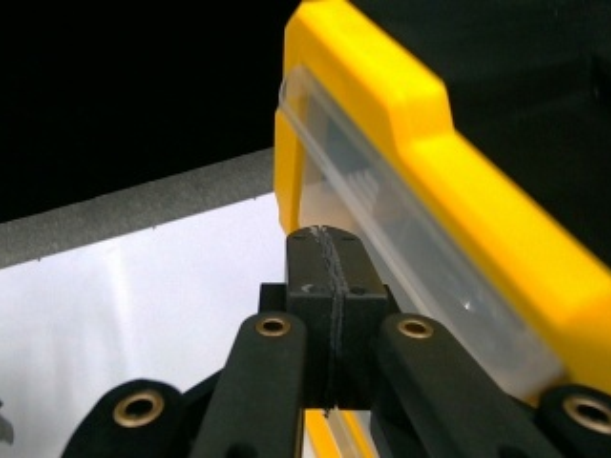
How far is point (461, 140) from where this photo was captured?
105 millimetres

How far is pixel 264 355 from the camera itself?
6.4cm

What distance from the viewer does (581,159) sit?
104 mm

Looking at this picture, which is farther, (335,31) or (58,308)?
(58,308)

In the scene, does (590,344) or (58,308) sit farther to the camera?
(58,308)

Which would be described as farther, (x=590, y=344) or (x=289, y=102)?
(x=289, y=102)

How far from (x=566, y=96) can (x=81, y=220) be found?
1316 millimetres

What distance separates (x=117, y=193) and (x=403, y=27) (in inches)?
51.33

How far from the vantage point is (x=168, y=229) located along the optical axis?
0.469 m

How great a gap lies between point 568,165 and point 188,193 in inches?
50.52

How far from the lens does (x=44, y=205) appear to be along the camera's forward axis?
3.735 feet

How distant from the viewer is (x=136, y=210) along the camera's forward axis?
1.244m

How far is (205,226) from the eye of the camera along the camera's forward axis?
477 mm

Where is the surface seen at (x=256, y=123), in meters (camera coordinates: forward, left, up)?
(1.215, 0.145, 0.312)

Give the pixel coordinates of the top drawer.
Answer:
[390,237]

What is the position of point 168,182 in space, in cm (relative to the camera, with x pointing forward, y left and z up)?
(131.7, 44.2, 15.1)

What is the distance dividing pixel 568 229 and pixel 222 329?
0.352m

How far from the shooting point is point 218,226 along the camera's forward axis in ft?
1.570
